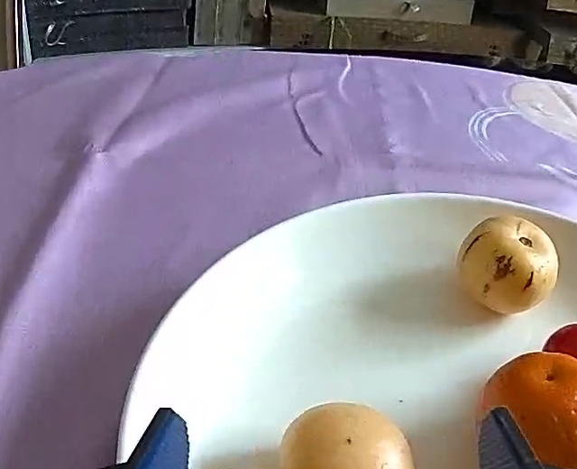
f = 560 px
From the camera's viewpoint, the farther of the spot at (452, 22) and the spot at (197, 107) is the spot at (452, 22).
The estimated depth of the spot at (568, 214) from the camera is 0.318 m.
Straight-line distance, the spot at (25, 276) to the spot at (452, 22): 1.179 m.
The scene depth at the spot at (174, 258) is 0.277 m.
The scene depth at the spot at (213, 22) is 1.202 m.
The Euclidean distance from the spot at (197, 107) to the spot at (189, 237) measures 0.167 m.
The spot at (25, 276) appears at a camera distance of 0.262 m.
The straight-line distance between the spot at (568, 214) and the spot at (174, 258) is 0.237 m.
